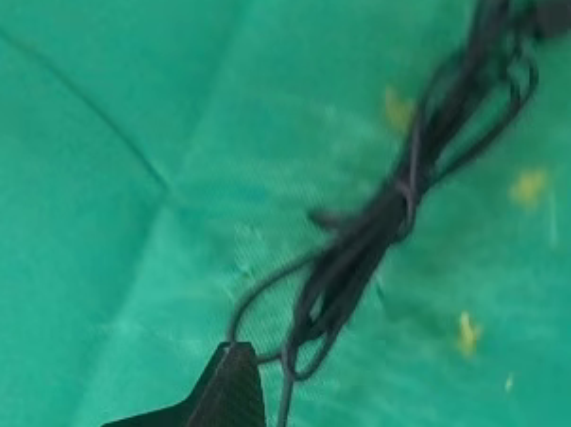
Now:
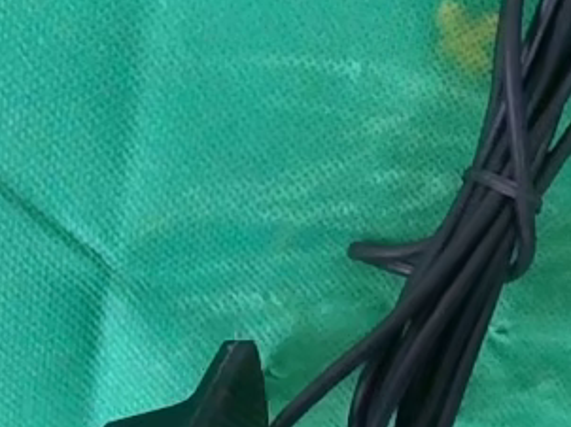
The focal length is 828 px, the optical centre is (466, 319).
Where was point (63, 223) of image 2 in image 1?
[149, 161]
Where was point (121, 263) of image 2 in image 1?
[176, 190]
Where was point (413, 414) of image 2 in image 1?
[329, 310]
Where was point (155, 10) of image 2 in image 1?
[231, 57]
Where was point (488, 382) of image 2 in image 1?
[371, 310]
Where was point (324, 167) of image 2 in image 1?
[303, 162]
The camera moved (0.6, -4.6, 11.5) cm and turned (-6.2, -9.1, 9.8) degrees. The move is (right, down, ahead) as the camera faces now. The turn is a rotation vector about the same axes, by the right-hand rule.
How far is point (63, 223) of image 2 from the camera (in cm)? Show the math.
Same point in image 1: (149, 161)
Lens distortion: small
Corrected for the turn = (149, 161) rotated by (6.2, 9.1, -9.8) degrees = (258, 121)
Shift in x = 258 − 63 = 195 px
Pixels from centre = 258 − 466 = -208 px
Depth = (focal length × move right − pixels from centre × move ahead) ÷ shift = (828 × 0.6 − (-208) × 11.5) ÷ 195 = (496.8 − (-2392)) ÷ 195 = 2888.8 ÷ 195 = 14.8 cm
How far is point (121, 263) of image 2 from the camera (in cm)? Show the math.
Same point in image 1: (176, 190)
Lens distortion: small
Corrected for the turn = (176, 190) rotated by (6.2, 9.1, -9.8) degrees = (288, 144)
Shift in x = 288 − 121 = 167 px
Pixels from centre = 288 − 466 = -178 px
Depth = (focal length × move right − pixels from centre × move ahead) ÷ shift = (828 × 0.6 − (-178) × 11.5) ÷ 167 = (496.8 − (-2047)) ÷ 167 = 2543.8 ÷ 167 = 15.2 cm
